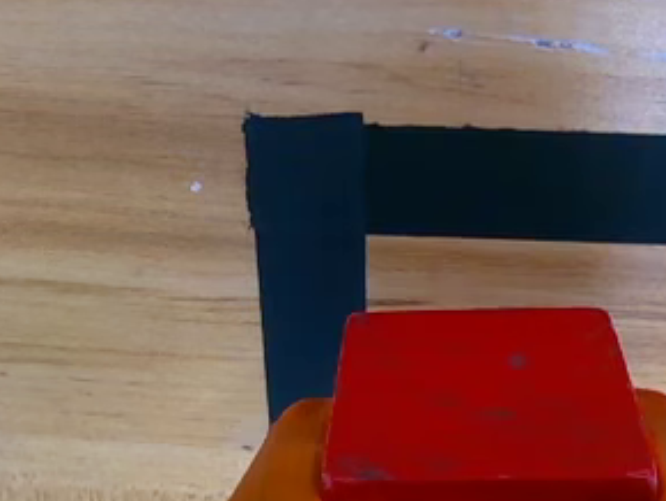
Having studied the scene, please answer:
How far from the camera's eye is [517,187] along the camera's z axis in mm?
157

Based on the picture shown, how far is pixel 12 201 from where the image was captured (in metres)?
0.169

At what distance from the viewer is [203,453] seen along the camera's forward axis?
0.618 ft

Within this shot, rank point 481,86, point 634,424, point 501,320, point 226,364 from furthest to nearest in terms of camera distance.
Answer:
point 226,364 > point 481,86 > point 501,320 > point 634,424

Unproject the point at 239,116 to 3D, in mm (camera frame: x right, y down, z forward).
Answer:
(-15, -22, 158)

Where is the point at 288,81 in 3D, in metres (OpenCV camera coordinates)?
(-0.007, -0.027, 0.154)

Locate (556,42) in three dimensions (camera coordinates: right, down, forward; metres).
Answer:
(0.036, -0.033, 0.146)

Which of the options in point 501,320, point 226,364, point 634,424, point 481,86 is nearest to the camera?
point 634,424

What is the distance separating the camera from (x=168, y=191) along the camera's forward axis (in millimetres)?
165

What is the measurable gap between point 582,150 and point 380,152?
1.34 inches

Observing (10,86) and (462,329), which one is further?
(10,86)

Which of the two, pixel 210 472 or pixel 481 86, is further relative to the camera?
pixel 210 472

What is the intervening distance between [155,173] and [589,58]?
7.6cm

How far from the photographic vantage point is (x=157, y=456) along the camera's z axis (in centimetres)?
19.0

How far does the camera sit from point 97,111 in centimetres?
16.0

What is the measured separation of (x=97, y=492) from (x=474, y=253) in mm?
98

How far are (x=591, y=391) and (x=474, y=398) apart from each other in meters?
0.015

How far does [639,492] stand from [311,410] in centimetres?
4.8

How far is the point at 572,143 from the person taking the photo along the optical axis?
6.01 inches

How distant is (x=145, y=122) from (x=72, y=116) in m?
0.012

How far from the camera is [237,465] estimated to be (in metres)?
0.189

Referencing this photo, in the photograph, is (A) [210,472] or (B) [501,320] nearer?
(B) [501,320]

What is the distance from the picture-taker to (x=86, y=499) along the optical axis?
0.198m
